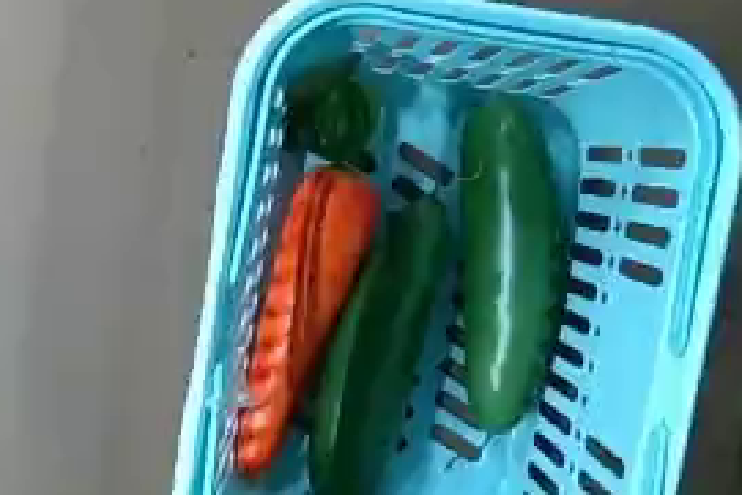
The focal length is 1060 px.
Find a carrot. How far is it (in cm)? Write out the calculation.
Location: (335, 206)
Edges: (241, 467), (349, 171)
Span in the image = √((349 - 241)² + (467 - 171)²) = 315 px
Real span ≈ 16.5 cm
Distance = focal length × real span / span in the image = 1060 × 16.5 / 315 = 55.5 cm
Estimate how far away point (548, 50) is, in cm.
41.9
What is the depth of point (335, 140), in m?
0.531
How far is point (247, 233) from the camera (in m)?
0.421
